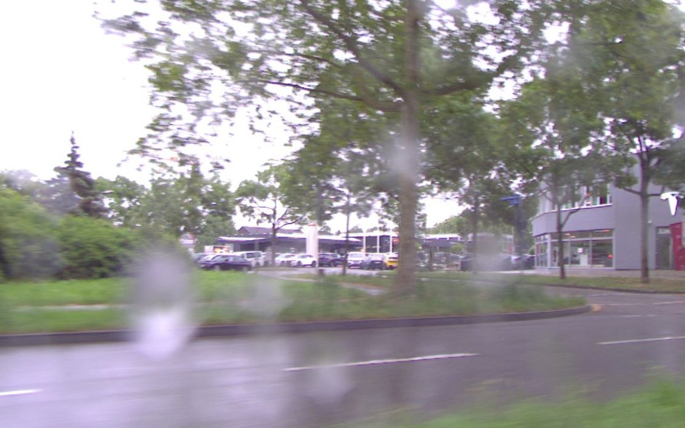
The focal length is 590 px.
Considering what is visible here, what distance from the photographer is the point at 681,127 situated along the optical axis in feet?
89.7

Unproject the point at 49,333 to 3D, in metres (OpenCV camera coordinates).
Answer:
(-4.28, 1.66, 8.41)

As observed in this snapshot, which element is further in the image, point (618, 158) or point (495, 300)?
point (618, 158)

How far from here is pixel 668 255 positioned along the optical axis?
42.9 meters

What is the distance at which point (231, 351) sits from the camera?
1035 centimetres

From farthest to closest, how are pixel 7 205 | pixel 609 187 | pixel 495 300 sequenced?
pixel 609 187 > pixel 7 205 > pixel 495 300

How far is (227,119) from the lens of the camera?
16.3 metres

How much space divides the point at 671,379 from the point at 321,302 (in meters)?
6.95

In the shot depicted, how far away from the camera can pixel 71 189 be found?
4399 cm

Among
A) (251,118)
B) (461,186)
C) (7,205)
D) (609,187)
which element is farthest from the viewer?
(609,187)

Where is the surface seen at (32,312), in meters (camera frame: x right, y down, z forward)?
(-4.68, 1.43, 8.72)

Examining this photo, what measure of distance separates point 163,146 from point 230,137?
7.67 ft

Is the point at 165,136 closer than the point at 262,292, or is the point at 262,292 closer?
the point at 262,292

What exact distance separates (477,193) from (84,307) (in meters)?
37.2

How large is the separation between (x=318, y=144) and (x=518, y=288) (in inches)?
355

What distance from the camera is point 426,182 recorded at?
140 feet

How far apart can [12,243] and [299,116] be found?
11099 mm

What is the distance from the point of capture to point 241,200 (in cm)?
6345

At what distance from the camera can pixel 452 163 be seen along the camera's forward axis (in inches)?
1333

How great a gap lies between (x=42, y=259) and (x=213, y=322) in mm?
17046

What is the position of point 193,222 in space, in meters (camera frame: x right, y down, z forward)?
(-12.76, 0.74, 50.43)

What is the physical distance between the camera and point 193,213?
50.1 metres

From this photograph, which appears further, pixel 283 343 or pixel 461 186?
pixel 461 186
